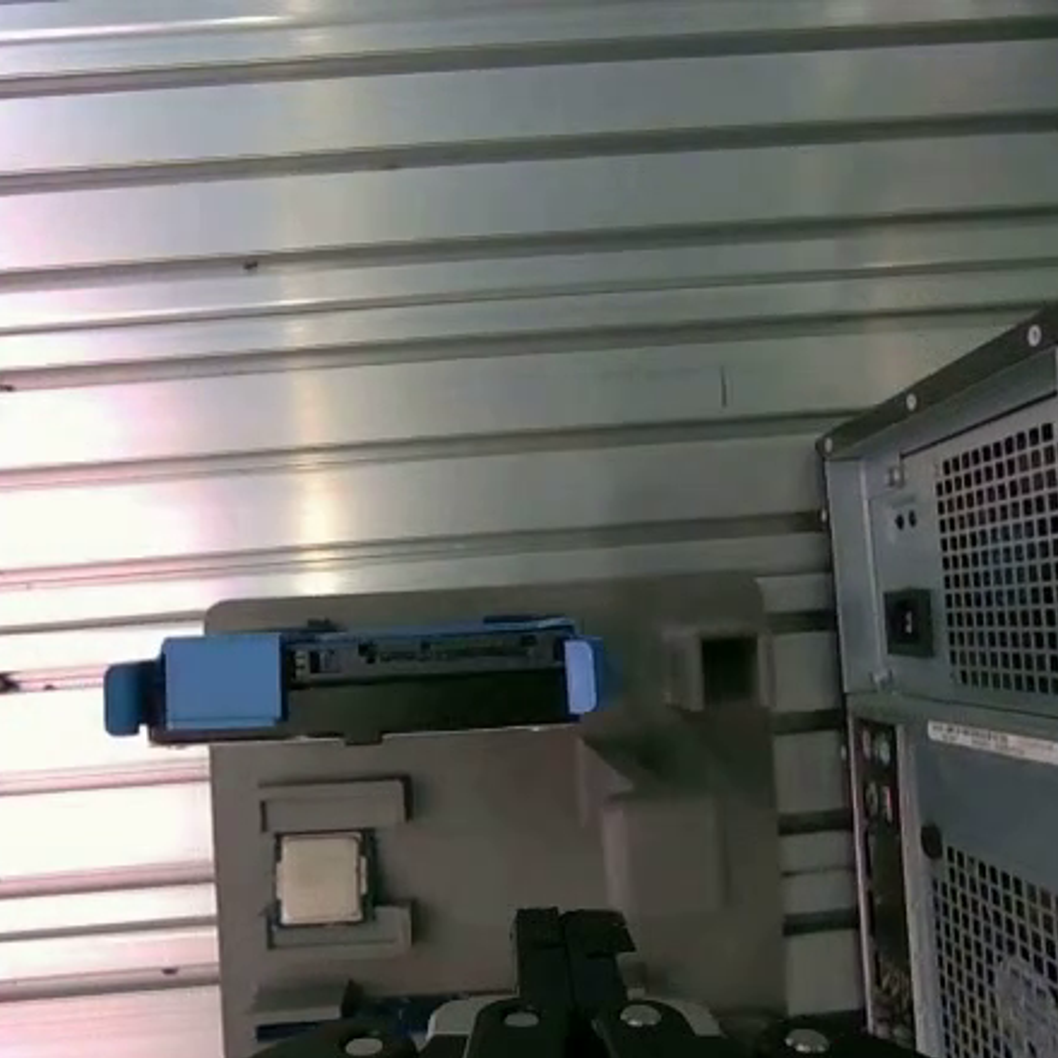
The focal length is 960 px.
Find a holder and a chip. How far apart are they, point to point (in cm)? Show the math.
Holder: at (679, 816), depth ≈ 37.1 cm
Chip: at (316, 876), depth ≈ 35.7 cm
Difference across the image ≈ 14.0 cm
Depth difference = 37.1 - 35.7 = 1.4 cm
Distance = sqrt(difference across the image^2 + depth difference^2) = sqrt(14.0^2 + 1.4^2) = 14.1 cm
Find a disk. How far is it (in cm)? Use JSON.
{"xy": [354, 679], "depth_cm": 22.2}
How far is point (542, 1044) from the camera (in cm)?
10.5
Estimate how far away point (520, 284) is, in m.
0.386
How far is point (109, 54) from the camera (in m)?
0.387
